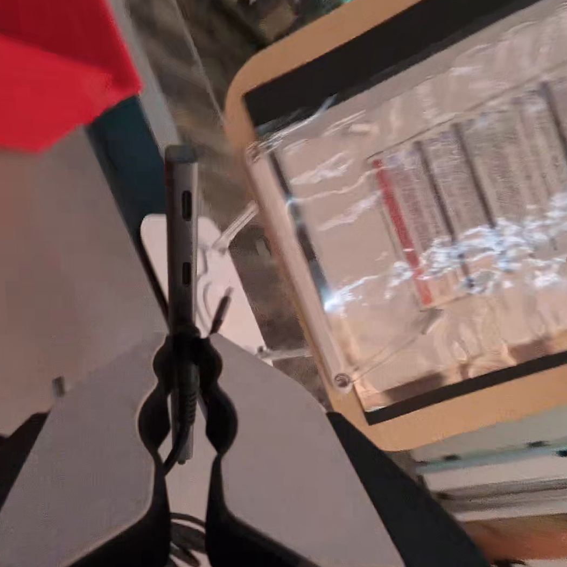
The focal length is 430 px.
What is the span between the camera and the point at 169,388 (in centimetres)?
11.8

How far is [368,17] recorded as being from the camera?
0.388 m

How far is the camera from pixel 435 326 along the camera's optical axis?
14.61 inches

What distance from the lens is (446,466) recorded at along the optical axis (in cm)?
390.5

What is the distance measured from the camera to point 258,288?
2447 millimetres

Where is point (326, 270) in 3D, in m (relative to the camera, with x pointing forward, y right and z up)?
(0.371, 0.031, 0.006)

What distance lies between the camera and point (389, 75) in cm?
38.3

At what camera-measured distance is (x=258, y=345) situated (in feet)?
1.788

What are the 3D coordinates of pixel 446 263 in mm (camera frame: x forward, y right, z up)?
(375, 119, 10)

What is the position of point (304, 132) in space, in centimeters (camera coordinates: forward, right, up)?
(37.9, 1.1, 11.3)

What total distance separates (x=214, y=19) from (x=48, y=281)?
3.898 meters

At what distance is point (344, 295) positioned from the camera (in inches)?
14.57

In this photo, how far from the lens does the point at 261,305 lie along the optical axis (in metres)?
2.413
